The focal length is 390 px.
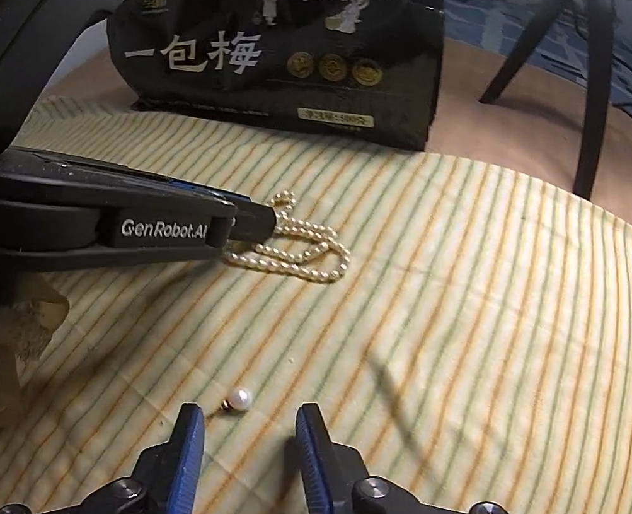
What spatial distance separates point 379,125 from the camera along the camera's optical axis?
0.226 meters

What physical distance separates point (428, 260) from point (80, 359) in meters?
0.163

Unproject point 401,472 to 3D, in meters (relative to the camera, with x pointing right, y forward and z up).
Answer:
(0.031, 0.115, -0.071)

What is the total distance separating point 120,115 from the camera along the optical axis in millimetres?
271

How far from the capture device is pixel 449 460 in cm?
11.6

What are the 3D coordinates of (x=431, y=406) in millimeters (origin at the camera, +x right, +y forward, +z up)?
(44, 130, -52)

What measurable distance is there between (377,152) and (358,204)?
0.176ft

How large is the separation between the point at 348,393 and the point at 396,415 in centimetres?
1.9

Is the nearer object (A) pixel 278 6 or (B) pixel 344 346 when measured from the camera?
(B) pixel 344 346

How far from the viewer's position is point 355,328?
152mm

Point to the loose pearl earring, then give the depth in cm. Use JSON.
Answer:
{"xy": [239, 398], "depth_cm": 13.0}

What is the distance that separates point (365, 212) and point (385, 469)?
0.122m

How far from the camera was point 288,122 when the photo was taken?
24.4 centimetres

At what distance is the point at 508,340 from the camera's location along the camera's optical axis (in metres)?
0.147

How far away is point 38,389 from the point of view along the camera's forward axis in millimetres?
132

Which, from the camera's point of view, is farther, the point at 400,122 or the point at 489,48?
the point at 489,48

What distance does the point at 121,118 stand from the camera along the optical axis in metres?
0.269

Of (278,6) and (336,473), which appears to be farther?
(278,6)
